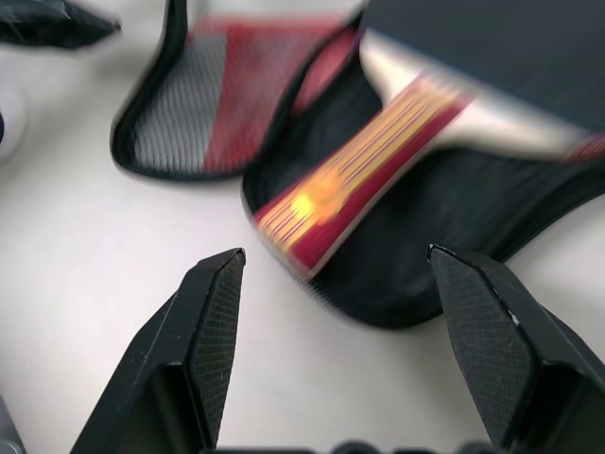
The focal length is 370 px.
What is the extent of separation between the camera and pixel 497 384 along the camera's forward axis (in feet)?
0.230

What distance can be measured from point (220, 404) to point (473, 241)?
0.108 meters

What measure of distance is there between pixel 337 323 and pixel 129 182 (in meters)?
0.148

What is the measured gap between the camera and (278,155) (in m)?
0.184

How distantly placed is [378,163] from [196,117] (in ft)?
0.395

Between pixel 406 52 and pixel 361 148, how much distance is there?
0.196ft

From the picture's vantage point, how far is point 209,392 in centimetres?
6.9

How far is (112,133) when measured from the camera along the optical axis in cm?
22.9

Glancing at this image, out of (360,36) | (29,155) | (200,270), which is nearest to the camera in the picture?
(200,270)

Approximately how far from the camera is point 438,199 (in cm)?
15.2

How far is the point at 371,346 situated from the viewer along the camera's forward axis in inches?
5.43

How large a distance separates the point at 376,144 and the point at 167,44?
0.557 ft

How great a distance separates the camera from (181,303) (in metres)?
0.072

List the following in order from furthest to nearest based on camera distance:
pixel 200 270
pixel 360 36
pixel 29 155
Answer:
1. pixel 29 155
2. pixel 360 36
3. pixel 200 270

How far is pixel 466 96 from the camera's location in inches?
5.96

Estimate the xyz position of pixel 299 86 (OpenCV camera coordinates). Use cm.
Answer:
(0.1, -7.1, 19.0)

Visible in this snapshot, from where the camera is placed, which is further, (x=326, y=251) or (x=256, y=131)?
(x=256, y=131)

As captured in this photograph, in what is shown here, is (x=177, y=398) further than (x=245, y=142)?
No

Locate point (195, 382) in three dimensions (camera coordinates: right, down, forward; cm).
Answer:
(-1.7, 2.6, 6.2)

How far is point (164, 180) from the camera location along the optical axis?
0.205 m

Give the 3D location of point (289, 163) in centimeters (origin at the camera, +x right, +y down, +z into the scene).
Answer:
(-0.4, -3.1, 18.2)

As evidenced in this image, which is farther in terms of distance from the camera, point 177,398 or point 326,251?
point 326,251

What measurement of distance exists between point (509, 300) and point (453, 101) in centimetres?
10.7
